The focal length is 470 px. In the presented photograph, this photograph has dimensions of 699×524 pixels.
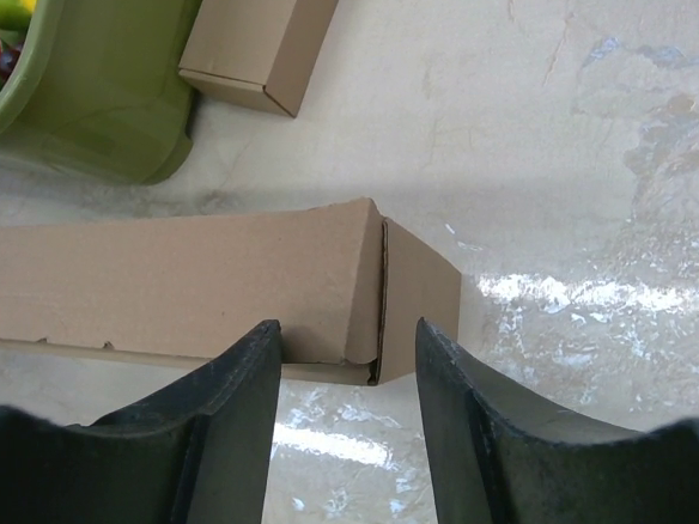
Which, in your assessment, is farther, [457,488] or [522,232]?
[522,232]

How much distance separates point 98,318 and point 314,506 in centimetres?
23.0

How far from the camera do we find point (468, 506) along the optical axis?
0.08 m

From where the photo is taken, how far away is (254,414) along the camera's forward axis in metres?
0.10

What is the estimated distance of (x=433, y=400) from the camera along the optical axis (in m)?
0.12

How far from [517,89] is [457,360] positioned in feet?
0.96

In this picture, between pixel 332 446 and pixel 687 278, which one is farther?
pixel 332 446

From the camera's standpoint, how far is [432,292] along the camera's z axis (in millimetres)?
247

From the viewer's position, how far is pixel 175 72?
394mm

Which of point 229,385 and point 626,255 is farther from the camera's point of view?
point 626,255

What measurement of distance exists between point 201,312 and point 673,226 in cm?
28.5

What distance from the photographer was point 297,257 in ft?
0.55

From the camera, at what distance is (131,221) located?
208mm

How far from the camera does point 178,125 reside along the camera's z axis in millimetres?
414

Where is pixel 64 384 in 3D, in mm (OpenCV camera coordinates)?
(-281, 121, 457)

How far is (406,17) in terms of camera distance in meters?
0.38

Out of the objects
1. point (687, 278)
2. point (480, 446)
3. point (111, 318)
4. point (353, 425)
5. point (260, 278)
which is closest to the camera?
point (480, 446)

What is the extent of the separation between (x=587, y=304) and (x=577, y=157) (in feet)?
0.33

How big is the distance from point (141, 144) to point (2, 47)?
0.21 meters

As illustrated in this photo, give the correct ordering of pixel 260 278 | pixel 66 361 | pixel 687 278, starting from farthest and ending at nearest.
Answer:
pixel 66 361 > pixel 687 278 > pixel 260 278

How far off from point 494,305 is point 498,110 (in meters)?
0.14

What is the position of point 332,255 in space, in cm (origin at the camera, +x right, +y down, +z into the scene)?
(-0.6, -0.2, 16.3)

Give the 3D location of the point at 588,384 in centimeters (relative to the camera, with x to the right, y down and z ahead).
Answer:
(15.2, 7.8, 29.4)
